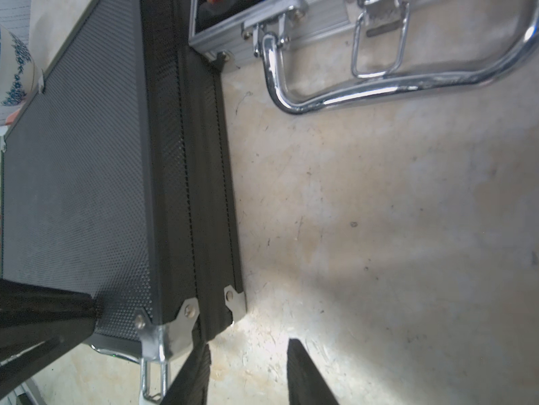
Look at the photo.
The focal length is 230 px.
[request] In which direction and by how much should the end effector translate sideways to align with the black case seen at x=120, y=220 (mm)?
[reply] Just about 70 millimeters to the left.
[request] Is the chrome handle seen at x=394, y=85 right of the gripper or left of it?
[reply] right
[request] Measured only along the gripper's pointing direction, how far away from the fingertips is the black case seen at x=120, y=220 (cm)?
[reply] 4.3 centimeters ahead.
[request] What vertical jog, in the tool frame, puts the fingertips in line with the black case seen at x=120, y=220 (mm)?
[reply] For the arm to point straight at the black case seen at x=120, y=220, its up/down shift in the gripper's frame is 30 millimeters up.
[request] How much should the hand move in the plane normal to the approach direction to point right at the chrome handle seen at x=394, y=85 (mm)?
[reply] Shift 62 millimeters to the right and 90 millimeters up.
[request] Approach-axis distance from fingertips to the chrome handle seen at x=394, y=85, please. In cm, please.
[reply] 4.8 centimeters from the fingertips.
